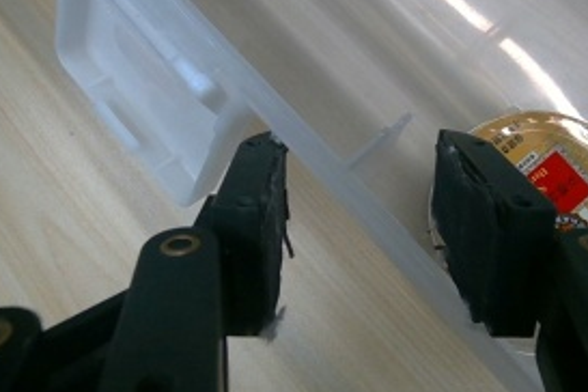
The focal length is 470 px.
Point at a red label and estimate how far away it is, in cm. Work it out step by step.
Position in the image: (554, 175)
Edges: (541, 162), (579, 203)
Apparent span = sqrt((579 - 541)^2 + (203 - 162)^2) = 56 px
True span: about 1.8 cm
Distance from the camera = focal length * true span / apparent span = 470 * 1.8 / 56 = 15.1 cm
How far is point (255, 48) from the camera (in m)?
0.200
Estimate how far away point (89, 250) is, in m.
0.190
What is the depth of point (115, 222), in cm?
19.1
